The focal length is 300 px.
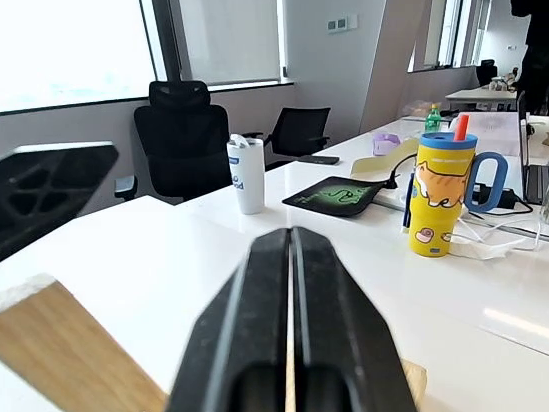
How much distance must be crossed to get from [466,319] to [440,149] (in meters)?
0.21

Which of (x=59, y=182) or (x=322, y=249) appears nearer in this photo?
(x=322, y=249)

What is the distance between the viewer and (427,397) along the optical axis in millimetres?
267

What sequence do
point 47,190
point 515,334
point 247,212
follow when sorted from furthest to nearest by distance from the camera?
1. point 247,212
2. point 515,334
3. point 47,190

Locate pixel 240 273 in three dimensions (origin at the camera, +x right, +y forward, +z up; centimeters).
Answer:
(-0.8, 7.0, -1.6)

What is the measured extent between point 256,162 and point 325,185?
0.22 m

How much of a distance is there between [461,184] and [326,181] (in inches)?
15.60

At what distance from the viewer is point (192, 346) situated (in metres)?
0.06

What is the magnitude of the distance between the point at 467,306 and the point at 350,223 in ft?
0.83

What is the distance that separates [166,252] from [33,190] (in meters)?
0.46

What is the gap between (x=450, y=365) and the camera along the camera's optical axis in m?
0.29

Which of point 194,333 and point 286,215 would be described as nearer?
point 194,333

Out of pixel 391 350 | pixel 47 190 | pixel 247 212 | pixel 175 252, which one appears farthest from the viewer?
pixel 247 212

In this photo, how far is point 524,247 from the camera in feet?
1.50

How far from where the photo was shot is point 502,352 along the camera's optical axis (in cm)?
29.9

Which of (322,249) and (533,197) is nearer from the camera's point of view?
(322,249)

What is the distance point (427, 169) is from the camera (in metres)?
0.41

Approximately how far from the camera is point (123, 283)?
47.1 centimetres

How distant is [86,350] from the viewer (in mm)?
153

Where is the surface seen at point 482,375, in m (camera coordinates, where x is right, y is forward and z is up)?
(0.202, 0.279, -0.165)

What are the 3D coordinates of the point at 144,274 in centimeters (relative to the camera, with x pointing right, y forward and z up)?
(-20.9, 48.8, -11.1)

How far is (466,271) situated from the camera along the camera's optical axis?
0.42 meters

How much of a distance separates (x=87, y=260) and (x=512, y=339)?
24.97 inches
